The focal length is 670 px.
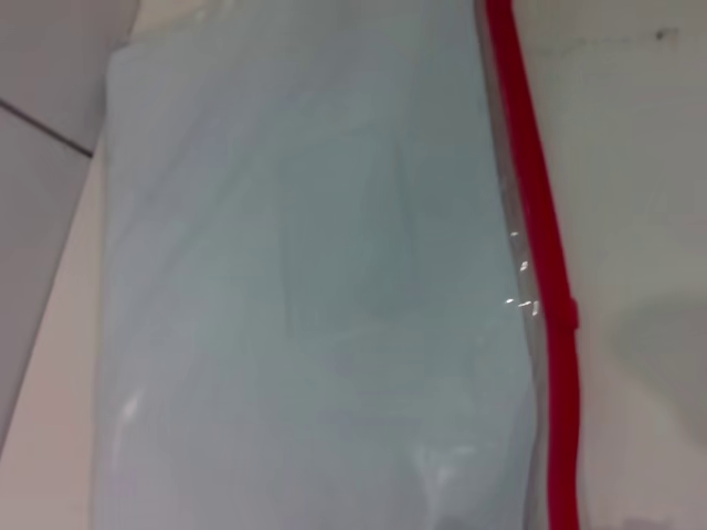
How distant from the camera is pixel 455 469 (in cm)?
25.7

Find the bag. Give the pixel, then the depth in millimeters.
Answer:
[309, 288], 313 millimeters

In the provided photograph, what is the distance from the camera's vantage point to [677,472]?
225mm

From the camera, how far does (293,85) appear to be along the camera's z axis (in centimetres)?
35.7

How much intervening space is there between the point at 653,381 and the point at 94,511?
0.863 ft

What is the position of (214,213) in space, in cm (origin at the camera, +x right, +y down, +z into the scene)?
(-6.9, -2.9, 35.6)

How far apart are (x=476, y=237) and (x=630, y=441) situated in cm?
9.7

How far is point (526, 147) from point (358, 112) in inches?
3.48

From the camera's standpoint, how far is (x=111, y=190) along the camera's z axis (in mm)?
400

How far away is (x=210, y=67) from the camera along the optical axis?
1.283 feet

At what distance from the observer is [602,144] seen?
0.270 metres

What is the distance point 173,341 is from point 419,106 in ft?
0.552

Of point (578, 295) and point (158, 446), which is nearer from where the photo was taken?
point (578, 295)

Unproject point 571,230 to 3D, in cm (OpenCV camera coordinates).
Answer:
(8.8, -1.5, 26.5)

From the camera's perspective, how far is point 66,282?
394 mm

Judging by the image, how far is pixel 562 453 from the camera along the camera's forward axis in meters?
0.242

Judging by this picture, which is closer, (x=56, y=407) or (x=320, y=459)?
(x=320, y=459)

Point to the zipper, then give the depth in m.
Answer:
(548, 255), 0.265 m

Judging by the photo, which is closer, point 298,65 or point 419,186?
point 419,186
